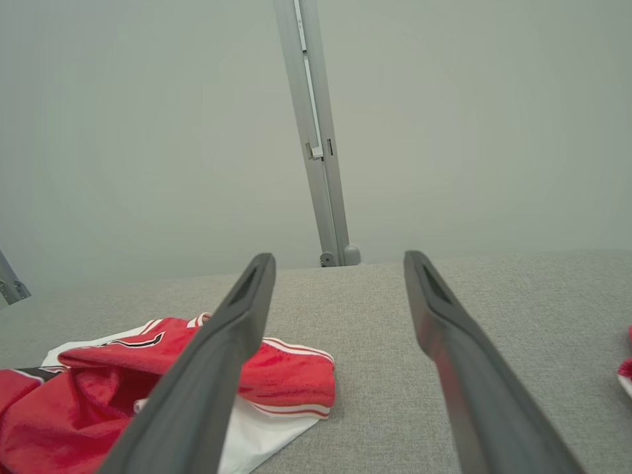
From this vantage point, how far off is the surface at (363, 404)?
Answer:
about 9.9 inches
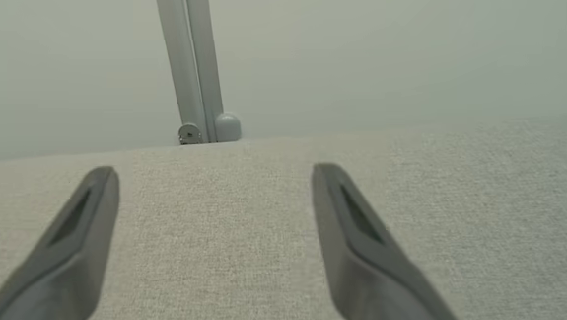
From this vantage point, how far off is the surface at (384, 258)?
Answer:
about 3.4 inches
